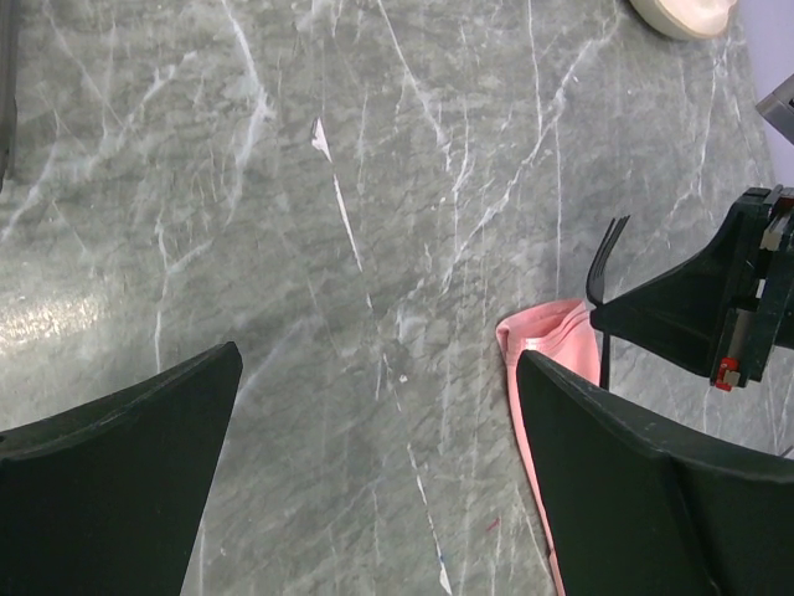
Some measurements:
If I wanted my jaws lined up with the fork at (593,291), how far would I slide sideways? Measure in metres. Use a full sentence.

The lateral offset of the fork at (593,291) from the gripper fingertips is 0.138 m right.

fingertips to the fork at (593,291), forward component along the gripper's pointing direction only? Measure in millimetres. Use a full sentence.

Counting only the direction the gripper points, the fork at (593,291) is ahead of the jaw tips by 133 mm.

